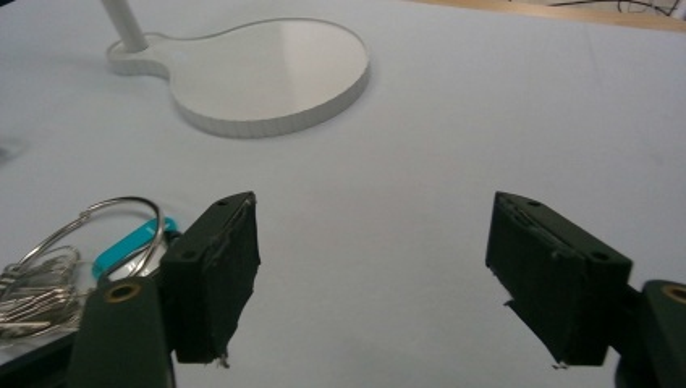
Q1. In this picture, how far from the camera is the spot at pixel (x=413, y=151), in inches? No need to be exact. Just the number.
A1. 9

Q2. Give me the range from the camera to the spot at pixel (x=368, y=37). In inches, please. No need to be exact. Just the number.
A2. 13

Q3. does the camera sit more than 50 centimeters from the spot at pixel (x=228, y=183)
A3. no

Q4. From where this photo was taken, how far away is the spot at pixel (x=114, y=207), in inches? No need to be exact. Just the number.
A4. 9

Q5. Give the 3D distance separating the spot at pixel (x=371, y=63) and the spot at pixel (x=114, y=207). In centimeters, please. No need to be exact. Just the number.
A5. 23

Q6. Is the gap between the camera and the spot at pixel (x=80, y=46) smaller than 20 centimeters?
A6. no

